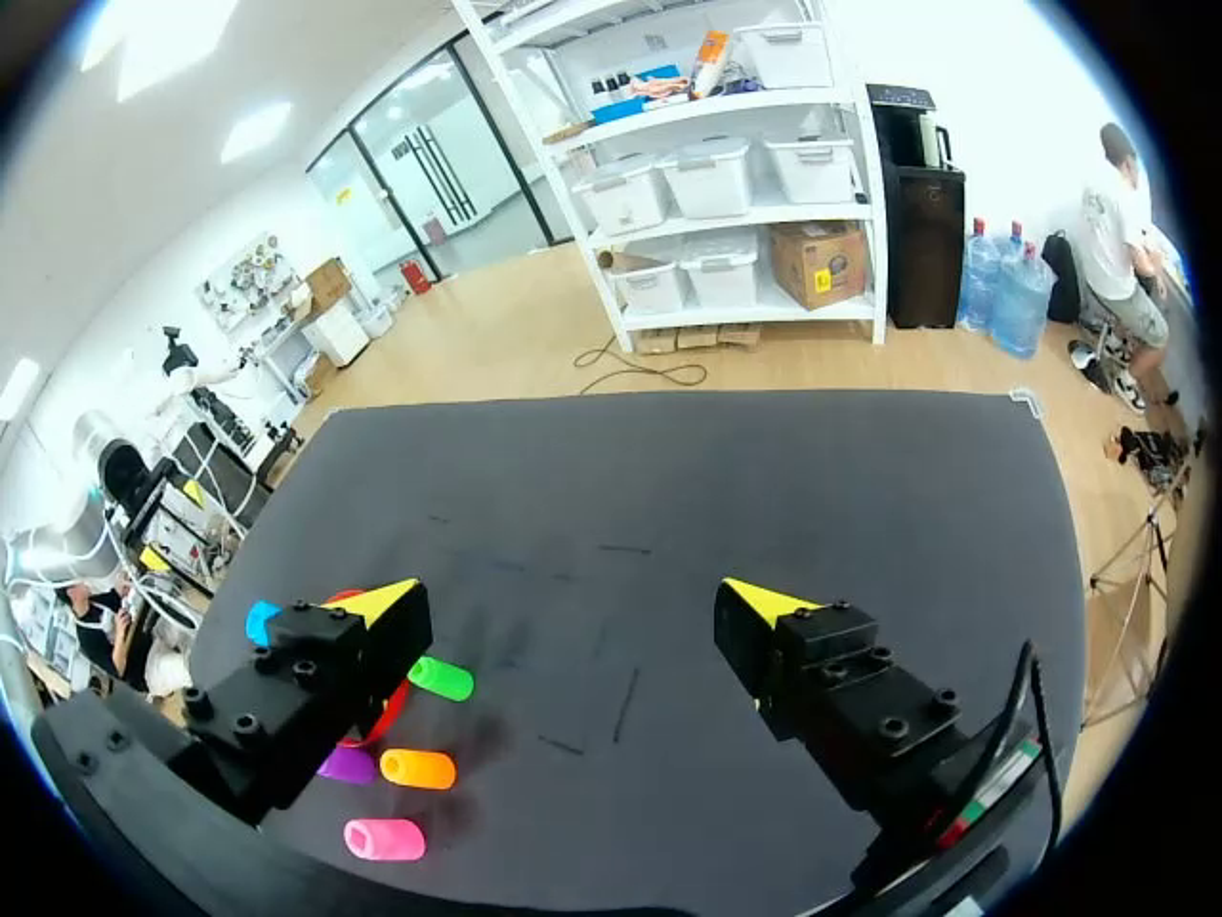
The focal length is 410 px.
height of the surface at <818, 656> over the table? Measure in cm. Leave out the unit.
19.1
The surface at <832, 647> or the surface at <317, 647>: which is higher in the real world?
surface at <317, 647>
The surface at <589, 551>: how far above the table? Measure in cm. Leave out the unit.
0.0
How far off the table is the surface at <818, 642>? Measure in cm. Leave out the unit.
19.4
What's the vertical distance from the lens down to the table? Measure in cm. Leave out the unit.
27.7
